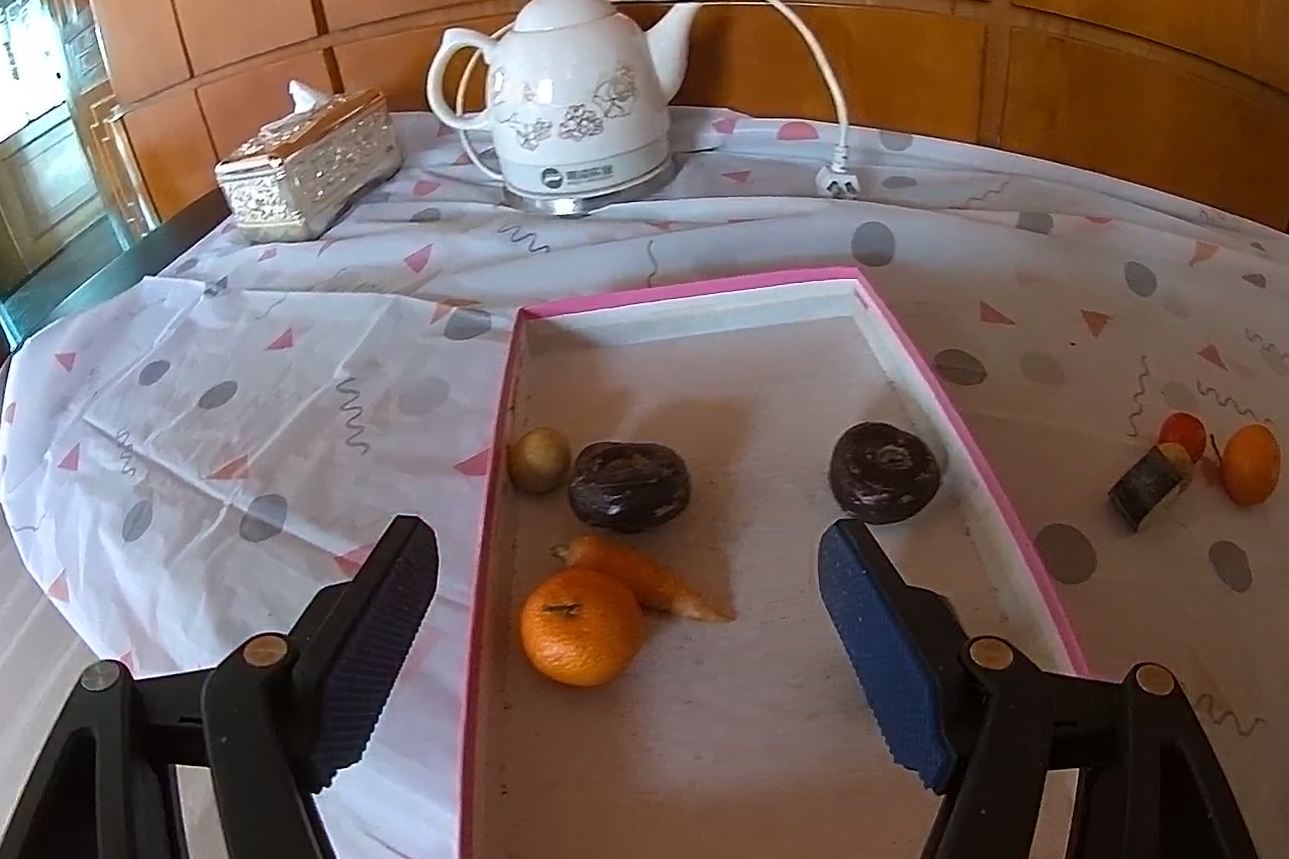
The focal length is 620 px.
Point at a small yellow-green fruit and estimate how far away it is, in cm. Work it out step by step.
Pixel: (541, 459)
Endpoints: (539, 426), (539, 495)
Span in pixels = 495 − 426 = 69 px
True span ≈ 2.8 cm
Distance from the camera = focal length × true span / span in pixels = 620 × 2.8 / 69 = 25.2 cm
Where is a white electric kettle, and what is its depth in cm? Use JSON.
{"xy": [576, 98], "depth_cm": 42.9}
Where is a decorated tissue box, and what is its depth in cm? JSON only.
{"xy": [308, 164], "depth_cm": 50.5}
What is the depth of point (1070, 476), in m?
0.228
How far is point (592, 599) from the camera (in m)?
0.180
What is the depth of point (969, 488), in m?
0.213
